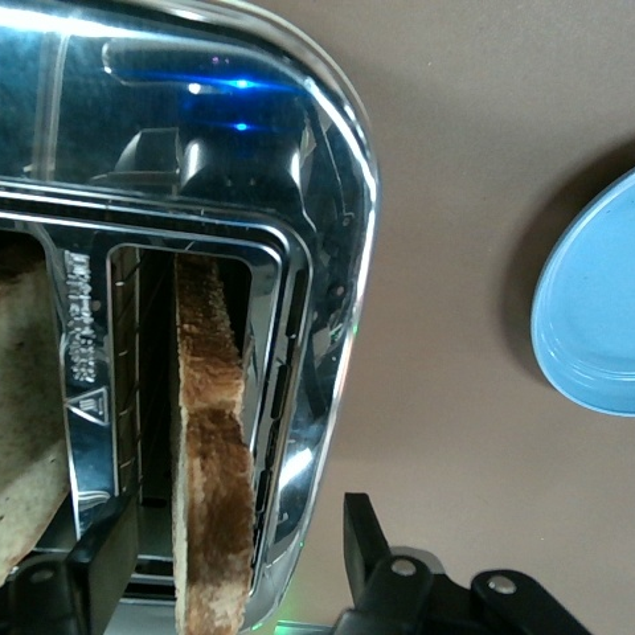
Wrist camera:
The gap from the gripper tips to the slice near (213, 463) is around five centimetres.
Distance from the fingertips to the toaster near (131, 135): twelve centimetres.
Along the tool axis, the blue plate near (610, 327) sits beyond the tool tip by eighteen centimetres.
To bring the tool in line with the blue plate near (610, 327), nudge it right.
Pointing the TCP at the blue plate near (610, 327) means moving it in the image up.
